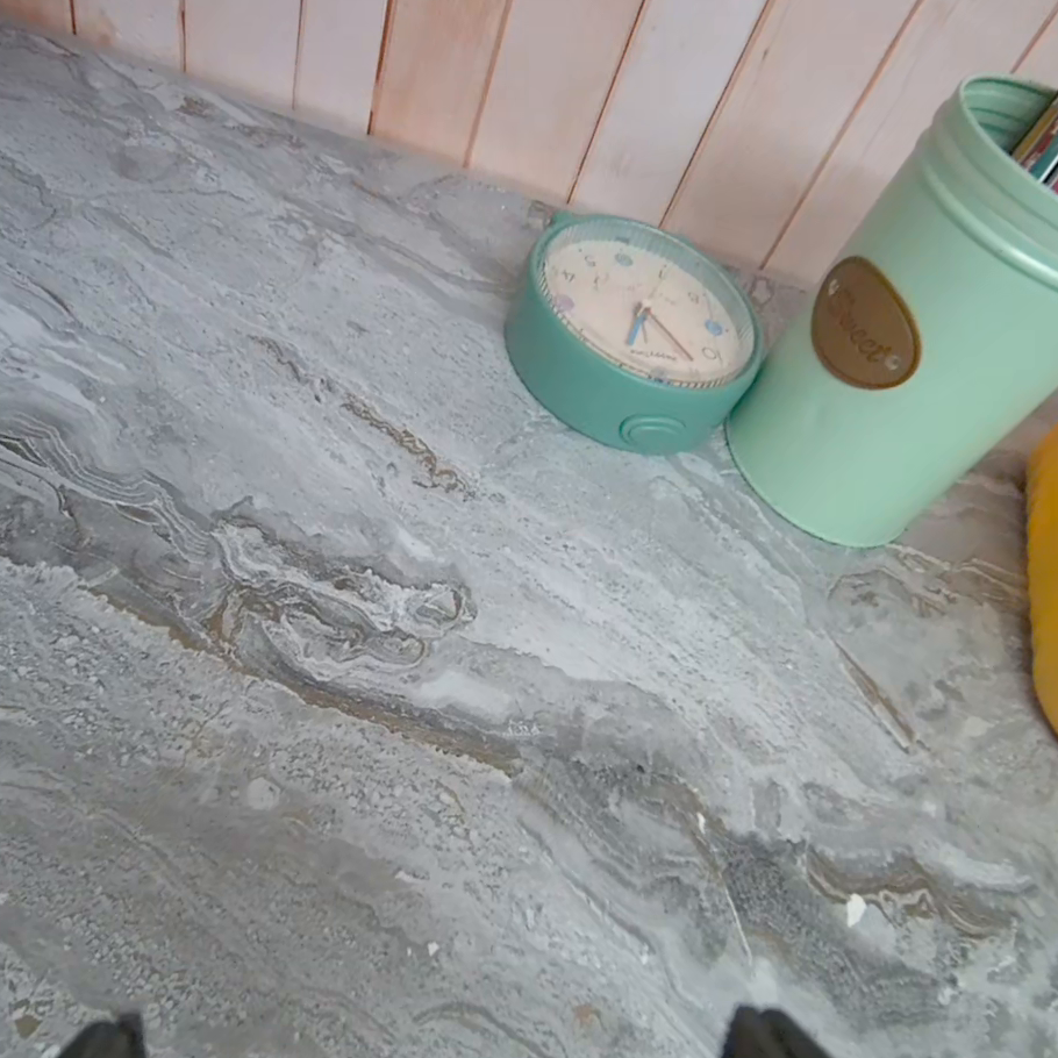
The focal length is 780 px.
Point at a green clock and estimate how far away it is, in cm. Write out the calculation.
Pixel: (636, 337)
Edges: (524, 282), (743, 392)
Apparent span = √((743 - 524)² + (392 - 282)²) = 245 px
Actual span ≈ 11.0 cm
Depth = focal length · actual span / apparent span = 780 · 11.0 / 245 = 35.0 cm
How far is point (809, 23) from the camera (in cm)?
42.2
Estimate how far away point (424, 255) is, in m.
0.411
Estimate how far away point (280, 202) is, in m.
0.405
